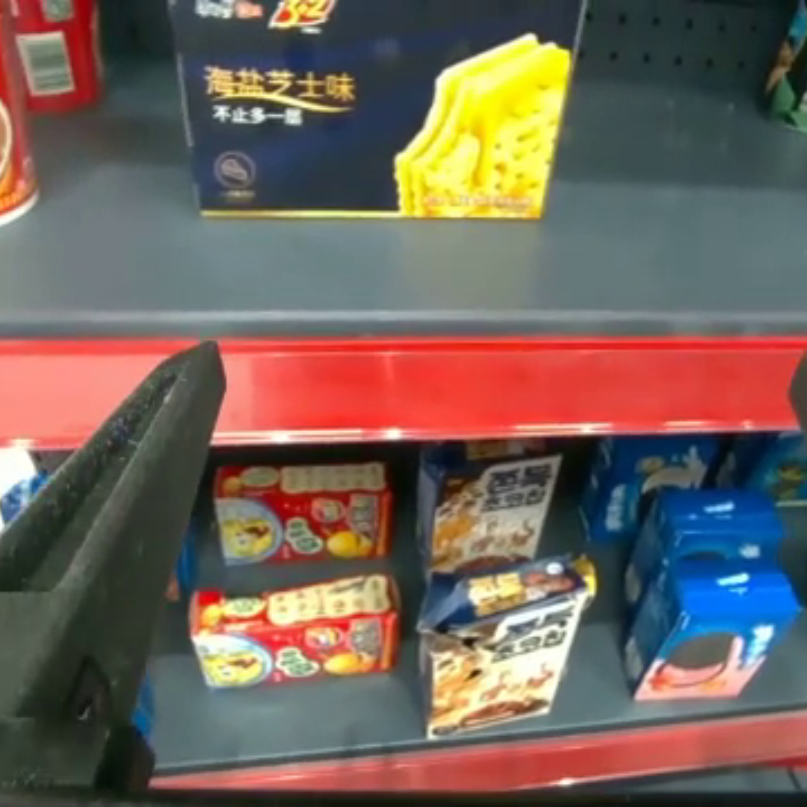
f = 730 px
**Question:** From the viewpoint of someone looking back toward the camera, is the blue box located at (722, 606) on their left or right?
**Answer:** Left.

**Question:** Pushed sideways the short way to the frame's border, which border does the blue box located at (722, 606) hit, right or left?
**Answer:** Right.

